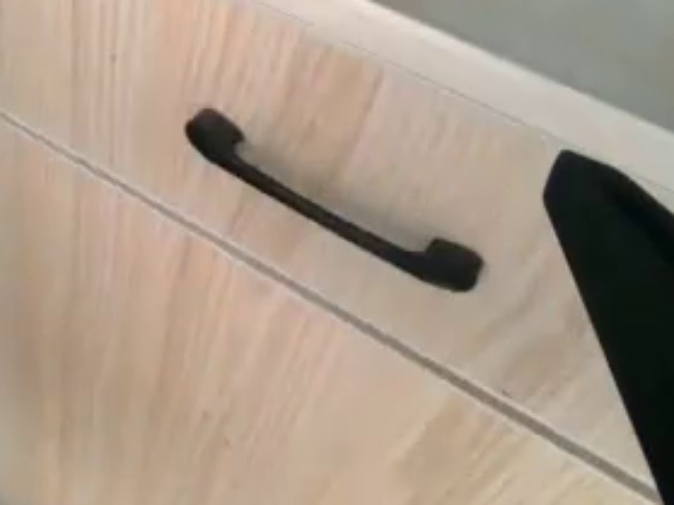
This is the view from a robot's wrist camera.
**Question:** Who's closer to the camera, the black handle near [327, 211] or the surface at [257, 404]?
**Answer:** The black handle near [327, 211]

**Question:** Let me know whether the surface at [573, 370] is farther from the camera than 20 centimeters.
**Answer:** Yes

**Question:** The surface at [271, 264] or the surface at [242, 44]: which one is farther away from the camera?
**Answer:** The surface at [271, 264]

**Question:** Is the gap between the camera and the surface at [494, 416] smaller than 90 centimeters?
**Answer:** Yes

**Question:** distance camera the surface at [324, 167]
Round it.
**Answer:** Approx. 32 centimeters

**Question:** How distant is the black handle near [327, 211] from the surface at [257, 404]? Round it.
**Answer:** Approx. 17 centimeters

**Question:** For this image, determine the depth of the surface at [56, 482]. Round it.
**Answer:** Approx. 72 centimeters

